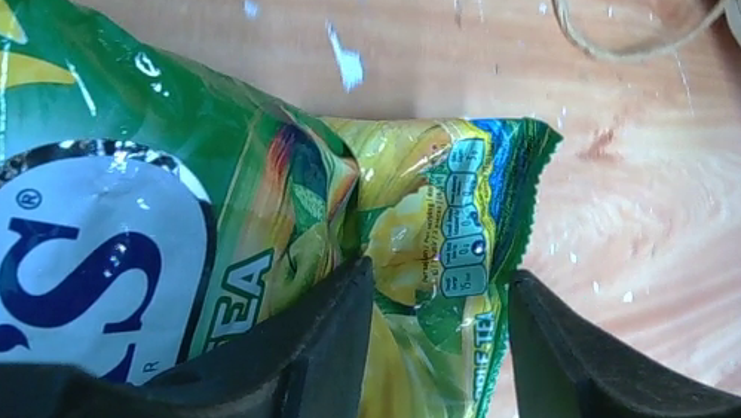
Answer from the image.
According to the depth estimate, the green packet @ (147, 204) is 0.089m from the camera.
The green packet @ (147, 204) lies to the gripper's left.
